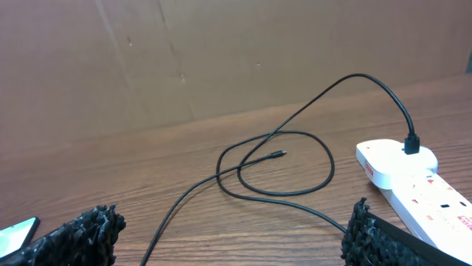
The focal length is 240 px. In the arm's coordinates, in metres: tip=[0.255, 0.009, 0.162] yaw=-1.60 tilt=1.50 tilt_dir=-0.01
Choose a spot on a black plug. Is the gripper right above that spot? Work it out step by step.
Black plug: pixel (411, 140)
Where the gripper would land: below the picture
Gap right in the picture: about 0.182 m
Gap up in the picture: about 0.165 m
Picture right, in the arm's axes = (cos(yaw), sin(yaw)) = (cos(-1.60), sin(-1.60)) = (-0.029, -1.000)
Picture up, in the arm's axes = (-sin(yaw), cos(yaw)) = (1.000, -0.029)
Move = gap right * picture right + gap up * picture up = 0.182 * (-0.029, -1.000) + 0.165 * (1.000, -0.029) = (0.160, -0.187) m
Goal = tip + move = (0.255, 0.009) + (0.160, -0.187) = (0.415, -0.178) m
Length of the move = sqrt(0.160^2 + (-0.187)^2) = 0.246 m
Lined up (within 0.02 m)? 0.246 >= 0.02, so no
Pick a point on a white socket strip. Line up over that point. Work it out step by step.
White socket strip: pixel (433, 209)
Where the gripper would land: below the picture
Gap right in the picture: about 0.176 m
Gap up in the picture: about 0.110 m
Picture right, in the arm's axes = (cos(yaw), sin(yaw)) = (cos(-1.60), sin(-1.60)) = (-0.029, -1.000)
Picture up, in the arm's axes = (-sin(yaw), cos(yaw)) = (1.000, -0.029)
Move = gap right * picture right + gap up * picture up = 0.176 * (-0.029, -1.000) + 0.110 * (1.000, -0.029) = (0.105, -0.179) m
Goal = tip + move = (0.255, 0.009) + (0.105, -0.179) = (0.360, -0.170) m
Length of the move = sqrt(0.105^2 + (-0.179)^2) = 0.208 m
Already lined up (within 0.02 m)? 0.208 >= 0.02, so no
